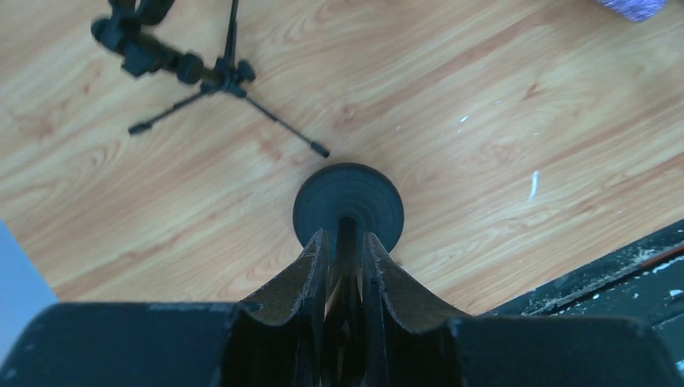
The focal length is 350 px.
1. Does the point at (171, 344) sit beyond the 2 centimetres mark from the camera?
Yes
2. what depth is the point at (571, 176) at
37.6 centimetres
3. Estimate depth: the point at (163, 272).
41.0 centimetres
4. So how far away from us is the point at (506, 99) in this picture?
36.5 centimetres
5. Between the point at (30, 218) and the point at (397, 269), which is further from where the shot was taken?
The point at (30, 218)
6. how about the point at (570, 237), is it farther than 20 centimetres from the camera
Yes
7. Distance from the point at (171, 344) to the point at (397, 269)?
7.6 centimetres
